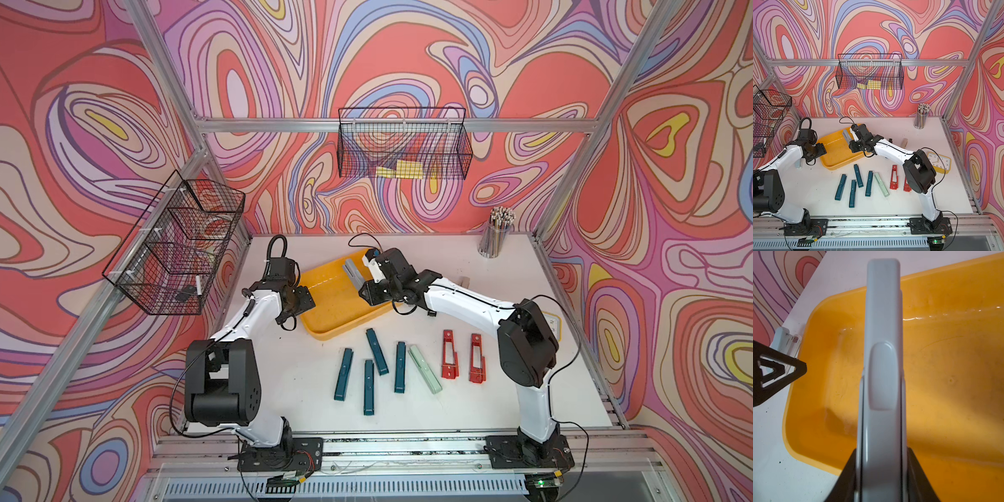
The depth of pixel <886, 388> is 78 millimeters.
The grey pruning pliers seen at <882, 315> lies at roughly 84 millimeters from the camera.
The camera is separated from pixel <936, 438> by 194 millimeters.
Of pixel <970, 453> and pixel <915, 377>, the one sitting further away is pixel <915, 377>.
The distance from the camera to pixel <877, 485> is 73 millimeters.
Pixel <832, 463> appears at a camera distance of 182 millimeters.
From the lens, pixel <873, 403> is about 80 millimeters away.
